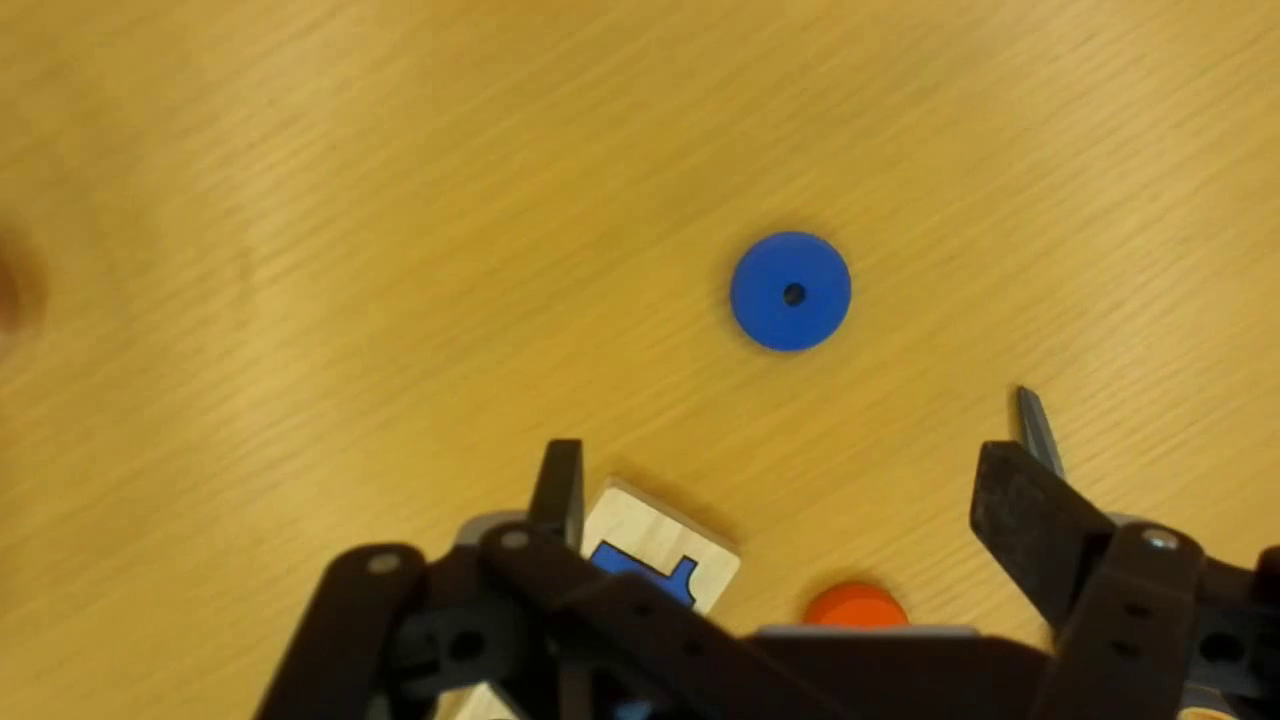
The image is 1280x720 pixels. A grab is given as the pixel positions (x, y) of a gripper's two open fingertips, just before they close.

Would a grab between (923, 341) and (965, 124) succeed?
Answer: No

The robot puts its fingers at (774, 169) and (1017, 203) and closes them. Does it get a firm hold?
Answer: No

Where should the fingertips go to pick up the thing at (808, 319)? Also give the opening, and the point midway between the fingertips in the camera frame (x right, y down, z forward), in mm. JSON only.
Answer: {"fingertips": [[749, 374], [825, 204]], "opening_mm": 59, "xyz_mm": [46, -24, 237]}

